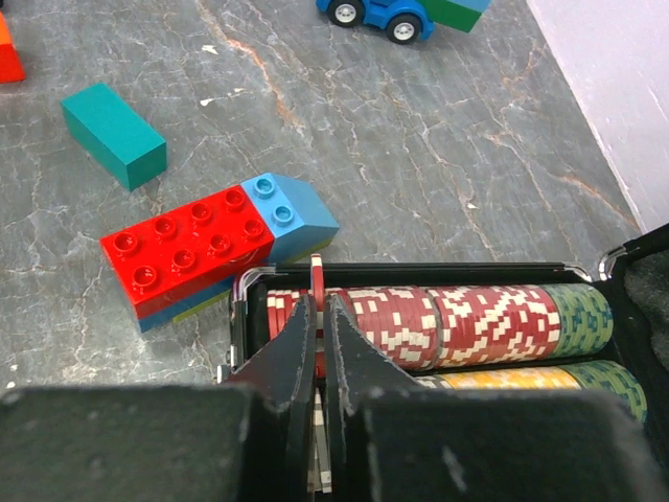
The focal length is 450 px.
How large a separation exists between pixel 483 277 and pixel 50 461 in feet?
0.755

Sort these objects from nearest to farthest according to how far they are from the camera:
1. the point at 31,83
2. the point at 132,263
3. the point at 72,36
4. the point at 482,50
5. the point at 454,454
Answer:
the point at 454,454 → the point at 132,263 → the point at 31,83 → the point at 72,36 → the point at 482,50

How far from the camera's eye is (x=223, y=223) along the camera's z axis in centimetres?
19.3

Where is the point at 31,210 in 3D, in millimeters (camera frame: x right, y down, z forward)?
(-149, -20, 218)

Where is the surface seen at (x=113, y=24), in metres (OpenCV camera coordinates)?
(-0.142, -0.146, 0.286)

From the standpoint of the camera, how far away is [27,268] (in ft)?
0.676

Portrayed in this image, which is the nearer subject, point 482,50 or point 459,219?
point 459,219

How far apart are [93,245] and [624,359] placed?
0.909 feet

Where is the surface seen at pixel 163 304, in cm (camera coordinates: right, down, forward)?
(-7.1, 2.2, 18.5)

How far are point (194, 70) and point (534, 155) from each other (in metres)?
0.258

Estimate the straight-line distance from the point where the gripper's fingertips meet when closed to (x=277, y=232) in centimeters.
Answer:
5.9

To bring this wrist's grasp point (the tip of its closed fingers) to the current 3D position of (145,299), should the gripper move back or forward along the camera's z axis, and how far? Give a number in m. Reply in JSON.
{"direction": "forward", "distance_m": 0.020}

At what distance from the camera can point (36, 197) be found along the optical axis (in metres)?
0.222

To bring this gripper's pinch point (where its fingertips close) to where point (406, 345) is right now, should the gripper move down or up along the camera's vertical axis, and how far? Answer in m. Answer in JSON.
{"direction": "down", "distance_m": 0.024}

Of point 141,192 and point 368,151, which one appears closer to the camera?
point 141,192

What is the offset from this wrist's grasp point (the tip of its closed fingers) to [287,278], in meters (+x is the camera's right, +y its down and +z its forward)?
(-0.017, -0.005, 0.058)

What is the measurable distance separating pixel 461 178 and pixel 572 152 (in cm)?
12.2

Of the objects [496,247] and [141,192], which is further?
[496,247]

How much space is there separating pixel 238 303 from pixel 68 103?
0.451ft

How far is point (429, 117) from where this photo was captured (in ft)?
1.105

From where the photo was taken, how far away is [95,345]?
200mm

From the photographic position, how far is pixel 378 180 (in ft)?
0.966

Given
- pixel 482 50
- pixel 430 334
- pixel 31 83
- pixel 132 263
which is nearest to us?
pixel 132 263

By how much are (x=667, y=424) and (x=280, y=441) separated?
0.836 ft

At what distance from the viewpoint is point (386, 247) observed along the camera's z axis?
10.74 inches

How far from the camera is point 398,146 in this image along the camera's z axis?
0.314m

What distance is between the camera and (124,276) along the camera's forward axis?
17.1 centimetres
